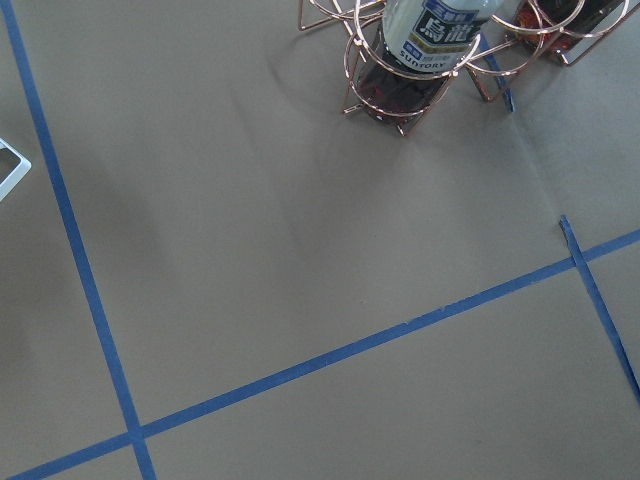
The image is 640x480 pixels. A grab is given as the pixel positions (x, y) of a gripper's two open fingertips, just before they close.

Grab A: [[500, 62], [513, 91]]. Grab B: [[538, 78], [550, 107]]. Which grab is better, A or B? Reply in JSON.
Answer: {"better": "A", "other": "misses"}

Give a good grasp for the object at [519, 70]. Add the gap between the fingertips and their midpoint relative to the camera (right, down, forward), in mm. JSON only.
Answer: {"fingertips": [[495, 60], [502, 95]], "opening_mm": 31, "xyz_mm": [148, -137, 386]}

